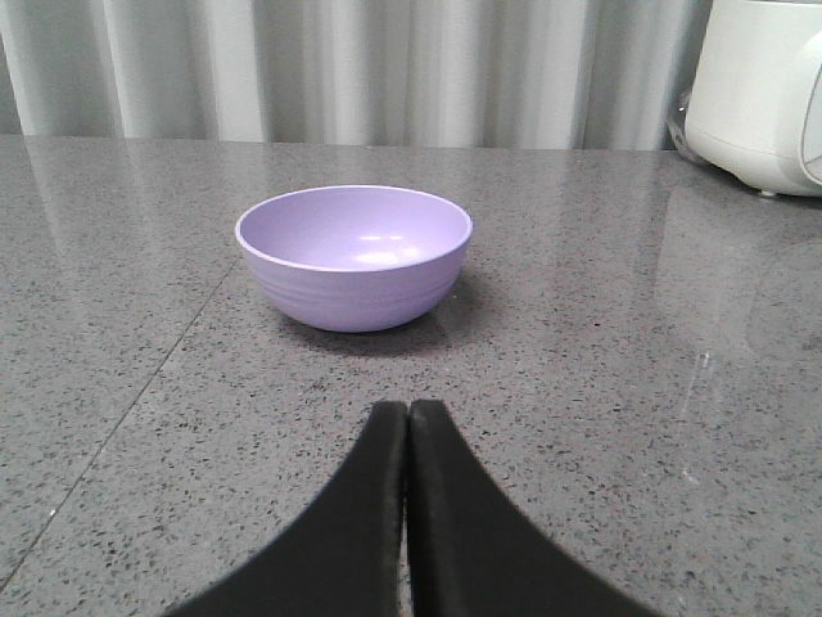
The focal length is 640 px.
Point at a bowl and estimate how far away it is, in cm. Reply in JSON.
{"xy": [352, 255], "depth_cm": 42.3}
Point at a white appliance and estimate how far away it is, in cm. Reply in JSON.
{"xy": [758, 90], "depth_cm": 55.6}
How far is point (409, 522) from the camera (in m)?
0.101
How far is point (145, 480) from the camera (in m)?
0.262
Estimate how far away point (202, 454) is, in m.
0.277
